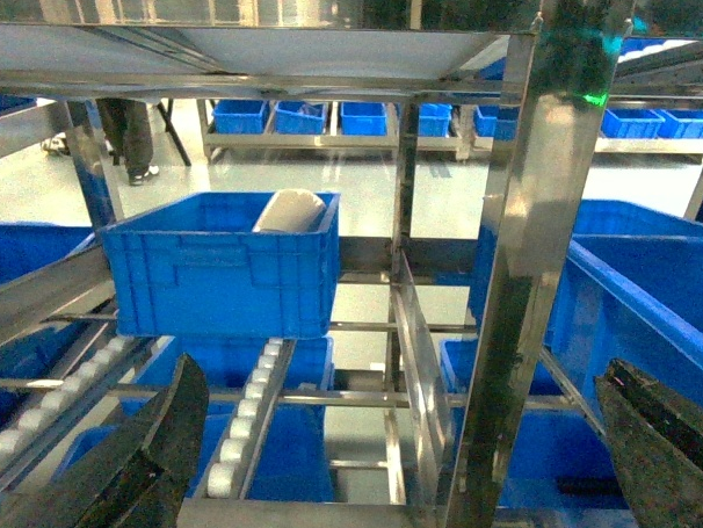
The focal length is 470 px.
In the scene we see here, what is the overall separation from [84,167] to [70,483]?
1.084 metres

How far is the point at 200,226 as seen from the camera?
1.034 m

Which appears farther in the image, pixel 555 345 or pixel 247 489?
pixel 555 345

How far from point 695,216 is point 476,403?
3.178ft

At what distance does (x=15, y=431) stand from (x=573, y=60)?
61.1cm

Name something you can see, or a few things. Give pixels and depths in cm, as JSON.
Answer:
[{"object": "small crate", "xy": [220, 273], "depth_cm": 66.2}]

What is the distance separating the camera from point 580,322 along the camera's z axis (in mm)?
555

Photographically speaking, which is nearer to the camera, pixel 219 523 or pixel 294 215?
pixel 219 523

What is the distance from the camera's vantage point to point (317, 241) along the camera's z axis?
0.653 m

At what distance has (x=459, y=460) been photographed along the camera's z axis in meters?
0.320

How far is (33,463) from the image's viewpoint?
0.499m

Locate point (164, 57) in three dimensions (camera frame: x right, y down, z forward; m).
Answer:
(-0.138, -0.153, 0.352)

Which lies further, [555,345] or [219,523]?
[555,345]

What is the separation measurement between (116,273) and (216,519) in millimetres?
412

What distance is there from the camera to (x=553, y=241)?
23.7 cm

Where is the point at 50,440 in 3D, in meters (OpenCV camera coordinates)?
(-0.337, 0.198, 0.524)

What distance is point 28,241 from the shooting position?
46.49 inches

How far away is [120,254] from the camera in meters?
0.662
